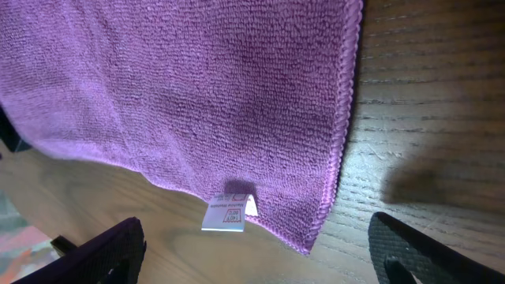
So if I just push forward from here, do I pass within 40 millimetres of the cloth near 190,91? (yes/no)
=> no
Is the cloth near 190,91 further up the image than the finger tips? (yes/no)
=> yes
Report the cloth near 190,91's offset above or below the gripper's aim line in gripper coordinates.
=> 40 millimetres up
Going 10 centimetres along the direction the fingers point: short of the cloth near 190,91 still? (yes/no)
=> no
